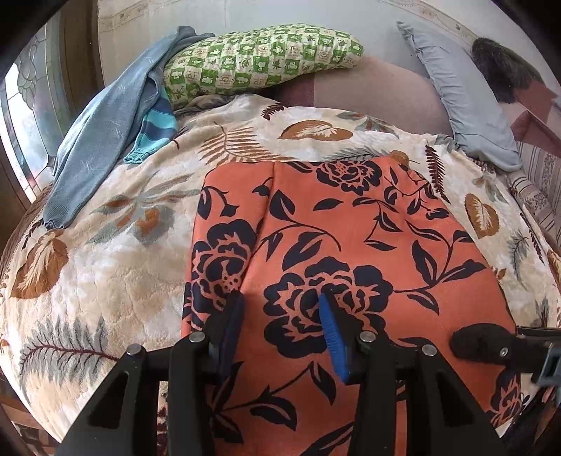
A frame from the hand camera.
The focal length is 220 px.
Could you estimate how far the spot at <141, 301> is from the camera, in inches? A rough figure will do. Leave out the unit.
6
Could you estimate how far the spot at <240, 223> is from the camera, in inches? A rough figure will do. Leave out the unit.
6
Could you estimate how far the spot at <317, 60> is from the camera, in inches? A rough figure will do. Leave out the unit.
14
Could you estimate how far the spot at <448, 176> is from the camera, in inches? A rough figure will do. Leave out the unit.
13
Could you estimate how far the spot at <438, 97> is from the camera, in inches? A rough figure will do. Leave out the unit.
16
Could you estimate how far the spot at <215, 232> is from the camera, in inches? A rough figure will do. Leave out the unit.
5
